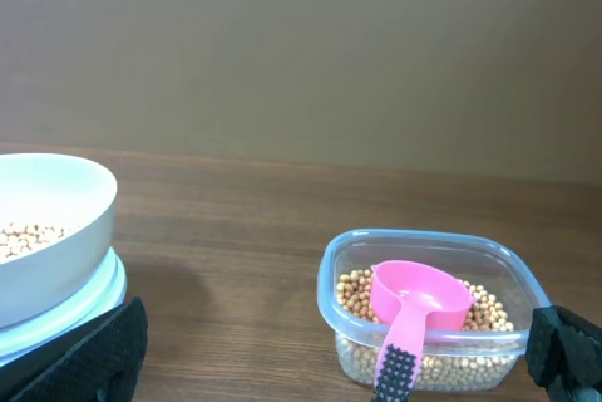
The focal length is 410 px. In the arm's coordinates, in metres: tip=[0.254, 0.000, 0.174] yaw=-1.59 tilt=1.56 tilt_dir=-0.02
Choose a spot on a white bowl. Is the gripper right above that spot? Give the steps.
White bowl: at (54, 189)
Going straight down, the gripper lands: below the picture
Gap right in the picture ≈ -0.247 m
Gap up in the picture ≈ 0.242 m
Picture right, in the arm's axes = (cos(yaw), sin(yaw)) = (cos(-1.59), sin(-1.59)) = (-0.019, -1.000)
Picture up, in the arm's axes = (-sin(yaw), cos(yaw)) = (1.000, -0.019)
Move = gap right × picture right + gap up × picture up = -0.247 × (-0.019, -1.000) + 0.242 × (1.000, -0.019) = (0.247, 0.242) m
Target = tip + move = (0.254, 0.000) + (0.247, 0.242) = (0.501, 0.242) m
Distance to move = √(0.247² + 0.242²) = 0.346 m
Lined up (within 0.02 m)? 0.346 ≥ 0.02, so no
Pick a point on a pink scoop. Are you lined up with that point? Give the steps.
Pink scoop: at (408, 280)
Going straight down, the gripper lands: below the picture
Gap right in the picture ≈ 0.063 m
Gap up in the picture ≈ 0.192 m
Picture right, in the arm's axes = (cos(yaw), sin(yaw)) = (cos(-1.59), sin(-1.59)) = (-0.019, -1.000)
Picture up, in the arm's axes = (-sin(yaw), cos(yaw)) = (1.000, -0.019)
Move = gap right × picture right + gap up × picture up = 0.063 × (-0.019, -1.000) + 0.192 × (1.000, -0.019) = (0.191, -0.067) m
Target = tip + move = (0.254, 0.000) + (0.191, -0.067) = (0.445, -0.067) m
Distance to move = √(0.191² + (-0.067)²) = 0.202 m
Lined up (within 0.02 m)? 0.202 ≥ 0.02, so no
